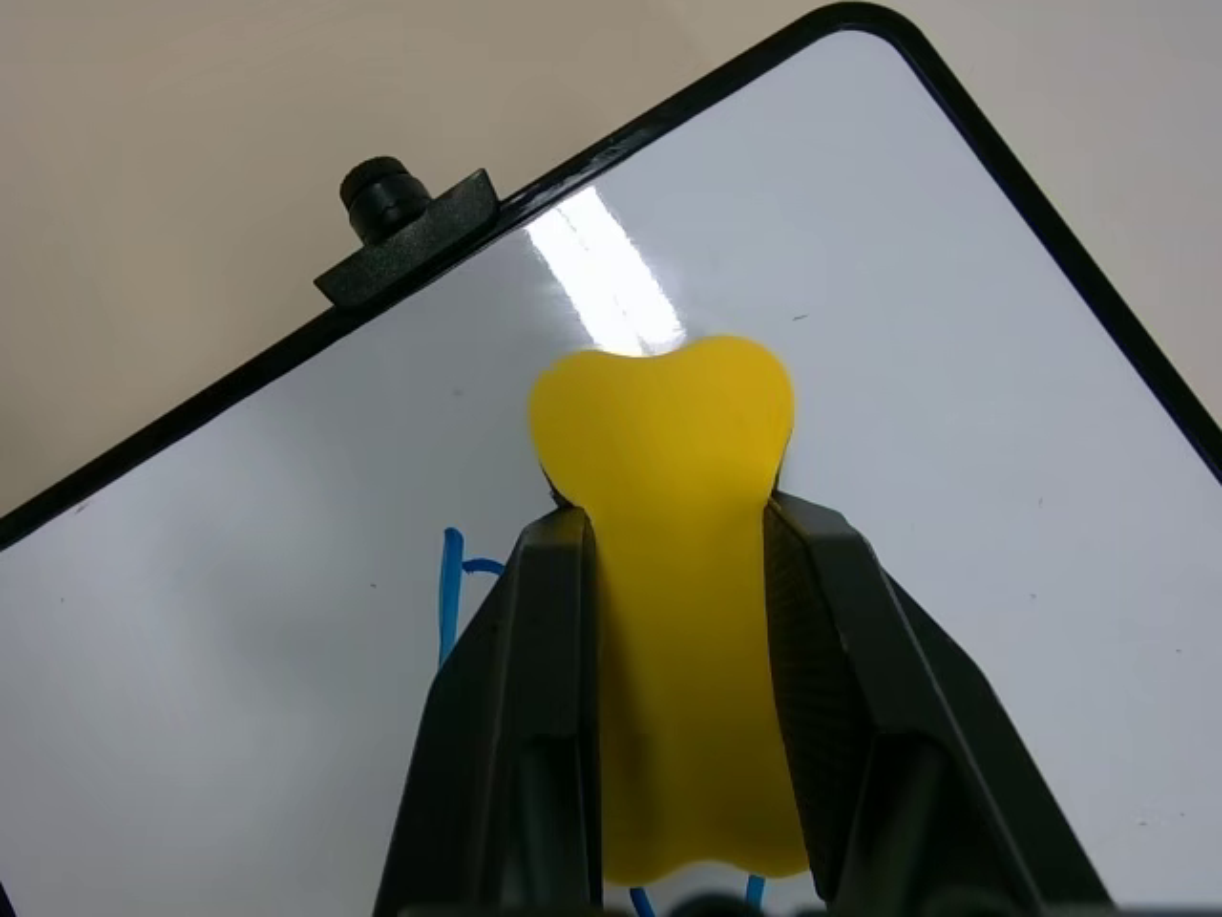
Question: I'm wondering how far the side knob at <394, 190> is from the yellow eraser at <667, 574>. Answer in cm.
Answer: Around 6.6 cm.

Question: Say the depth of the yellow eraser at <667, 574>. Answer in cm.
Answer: Somewhere near 9.6 cm.

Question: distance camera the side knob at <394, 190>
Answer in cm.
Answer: The camera is 10.7 cm from the side knob at <394, 190>.

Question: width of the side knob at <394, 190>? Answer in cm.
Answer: About 1.1 cm, judging by the image.

